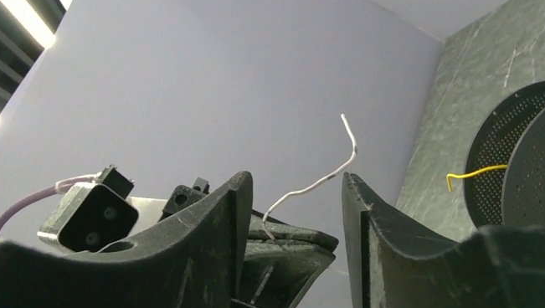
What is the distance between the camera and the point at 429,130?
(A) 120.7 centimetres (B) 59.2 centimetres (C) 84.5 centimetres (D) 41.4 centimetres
(C)
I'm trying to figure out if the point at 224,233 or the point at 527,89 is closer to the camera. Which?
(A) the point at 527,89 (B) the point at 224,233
(B)
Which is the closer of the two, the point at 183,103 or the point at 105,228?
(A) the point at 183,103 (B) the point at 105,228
(B)
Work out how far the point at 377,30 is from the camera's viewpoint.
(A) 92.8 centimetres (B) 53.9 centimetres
(A)
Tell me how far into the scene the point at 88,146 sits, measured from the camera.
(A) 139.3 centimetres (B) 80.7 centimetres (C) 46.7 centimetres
(B)
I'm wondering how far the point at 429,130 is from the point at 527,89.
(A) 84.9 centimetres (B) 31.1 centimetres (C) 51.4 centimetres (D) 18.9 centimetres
(C)
